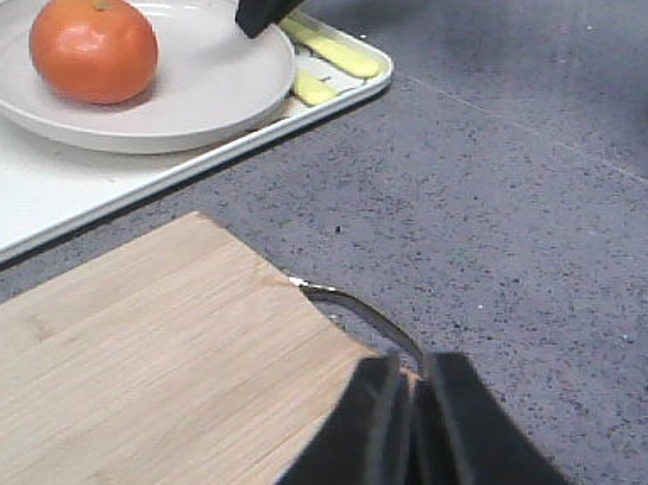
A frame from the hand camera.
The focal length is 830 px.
The spot at pixel (362,281) is less than 800 mm from camera, true?
1) No 2) Yes
2)
From where the camera stands, is the spot at pixel (264,117) or the spot at pixel (78,409) closer?
1) the spot at pixel (264,117) 2) the spot at pixel (78,409)
2)
Which sits in front relative to the camera, the spot at pixel (16,438) or the spot at pixel (144,190)?
1) the spot at pixel (16,438) 2) the spot at pixel (144,190)
1)
Estimate how far from the lens the spot at pixel (273,95) is.
1) 535 mm 2) 1321 mm 3) 341 mm 4) 841 mm
1)
